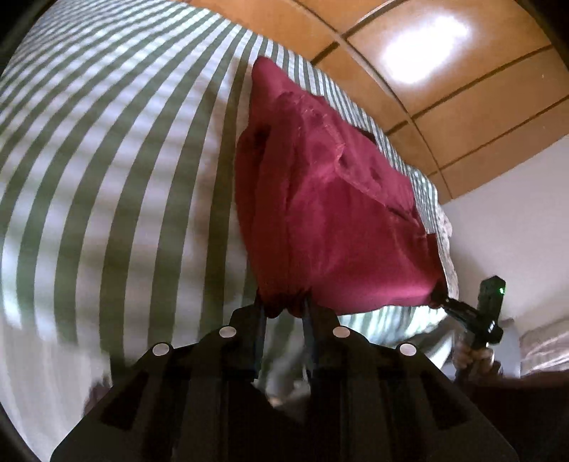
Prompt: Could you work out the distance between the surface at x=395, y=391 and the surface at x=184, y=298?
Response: 11.6 cm

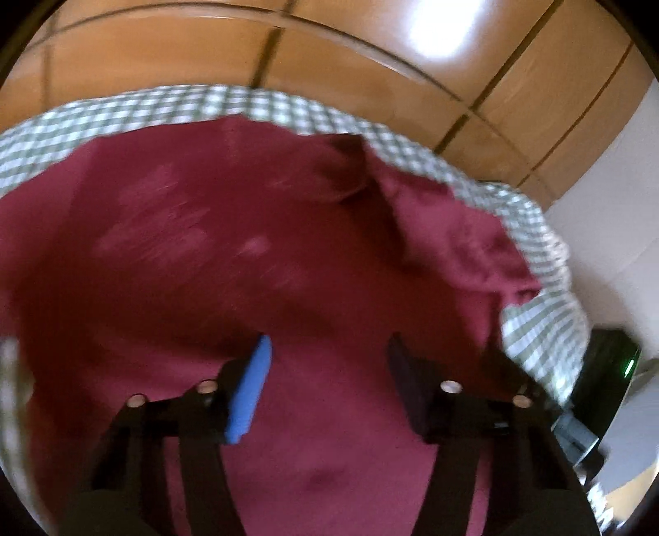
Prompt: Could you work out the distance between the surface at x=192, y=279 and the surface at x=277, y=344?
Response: 6.2 cm

